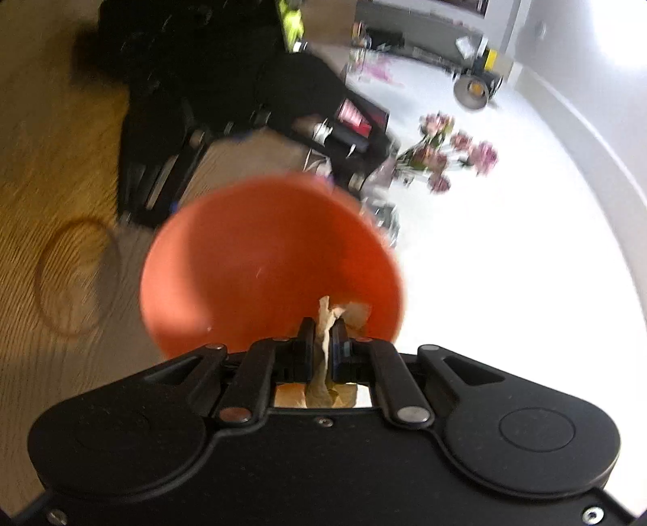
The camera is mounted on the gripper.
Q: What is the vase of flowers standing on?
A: A white surface
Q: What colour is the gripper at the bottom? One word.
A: Black
Q: Where along the depth axis is the spot at pixel (x=325, y=319), counting from the camera? Answer in inches.
A: Somewhere near 5 in.
Q: Is the camera more than 1 in away from pixel (x=191, y=397)? Yes or no?
A: Yes
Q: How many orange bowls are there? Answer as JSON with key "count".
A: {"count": 1}
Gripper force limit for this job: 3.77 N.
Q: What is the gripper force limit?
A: The gripper force limit is 3.77 N.
Q: Compared with pixel (x=405, y=336), is pixel (x=467, y=438) farther from the camera? Yes or no?
A: No
